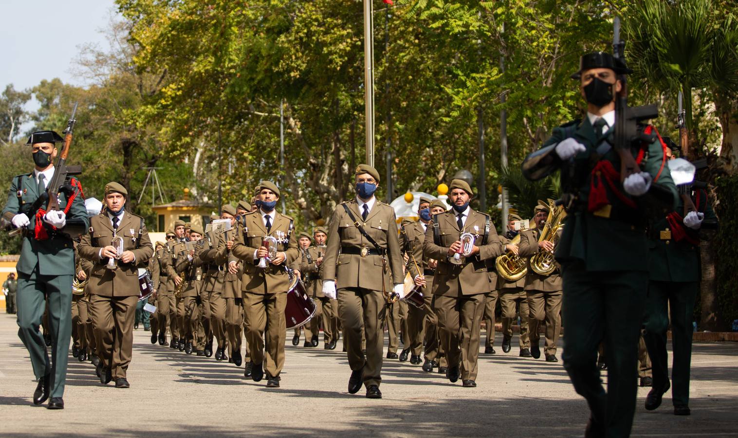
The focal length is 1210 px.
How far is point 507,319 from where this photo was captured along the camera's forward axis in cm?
1916

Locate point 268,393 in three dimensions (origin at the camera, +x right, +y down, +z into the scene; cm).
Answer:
(-97, 170, 1178)

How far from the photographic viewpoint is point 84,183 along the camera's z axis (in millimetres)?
68125

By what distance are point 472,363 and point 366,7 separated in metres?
15.8

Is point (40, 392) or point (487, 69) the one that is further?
point (487, 69)

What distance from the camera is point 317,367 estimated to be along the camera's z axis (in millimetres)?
16281

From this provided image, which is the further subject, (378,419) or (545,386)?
(545,386)

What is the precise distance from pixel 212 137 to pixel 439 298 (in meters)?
33.2

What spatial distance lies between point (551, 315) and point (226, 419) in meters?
8.78

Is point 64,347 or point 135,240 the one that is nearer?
point 64,347

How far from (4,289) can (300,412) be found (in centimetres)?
4698

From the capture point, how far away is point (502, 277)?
18.7 m

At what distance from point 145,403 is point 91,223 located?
2881 millimetres

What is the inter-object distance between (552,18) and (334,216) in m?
15.2

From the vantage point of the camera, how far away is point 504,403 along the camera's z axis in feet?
34.7

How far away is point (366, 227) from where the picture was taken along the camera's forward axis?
11.7m

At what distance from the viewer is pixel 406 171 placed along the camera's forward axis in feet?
131

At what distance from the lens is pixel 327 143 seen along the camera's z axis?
4581 cm

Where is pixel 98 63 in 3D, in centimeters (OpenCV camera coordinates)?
(-1283, -734, 5744)

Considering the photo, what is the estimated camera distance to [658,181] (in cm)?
670

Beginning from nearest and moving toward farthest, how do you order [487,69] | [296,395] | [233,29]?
[296,395]
[487,69]
[233,29]

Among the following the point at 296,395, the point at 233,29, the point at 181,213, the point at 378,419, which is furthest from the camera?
the point at 181,213

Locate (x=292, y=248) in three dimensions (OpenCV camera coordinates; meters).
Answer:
(-0.84, 0.32, 13.23)
